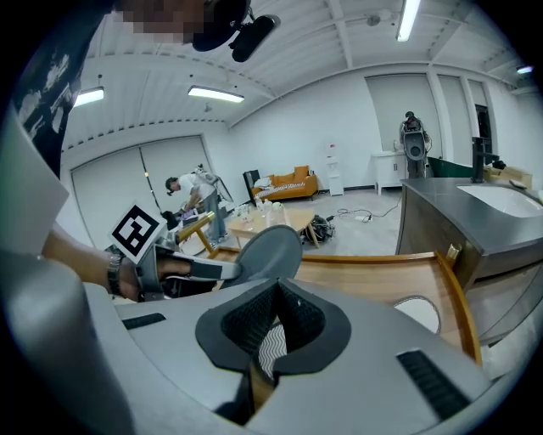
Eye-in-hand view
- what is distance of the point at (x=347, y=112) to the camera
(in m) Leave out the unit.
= 2.02
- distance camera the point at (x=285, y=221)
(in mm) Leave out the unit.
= 935
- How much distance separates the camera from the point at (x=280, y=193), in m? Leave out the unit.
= 3.03
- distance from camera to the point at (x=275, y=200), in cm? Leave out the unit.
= 334
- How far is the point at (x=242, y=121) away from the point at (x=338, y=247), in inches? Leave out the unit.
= 162
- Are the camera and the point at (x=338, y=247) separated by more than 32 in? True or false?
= True
